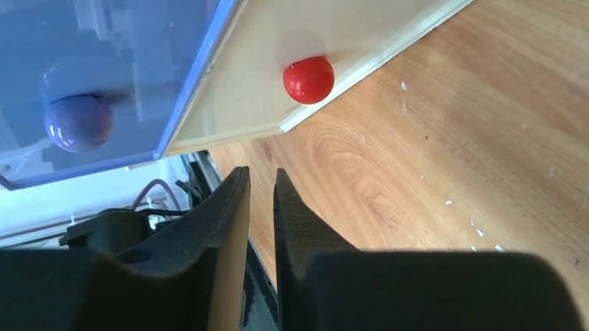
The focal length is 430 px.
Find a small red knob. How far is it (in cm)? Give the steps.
Location: (307, 75)
Opposite edges: (285, 89), (333, 73)
Span in pixels = sqrt((333 - 285)**2 + (89 - 73)**2) = 51 px
Actual span ~ 1.9 cm
Depth = focal length * actual span / span in pixels = 430 * 1.9 / 51 = 16.0 cm
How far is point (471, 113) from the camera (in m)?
0.142
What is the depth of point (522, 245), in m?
0.133
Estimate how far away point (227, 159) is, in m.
0.421
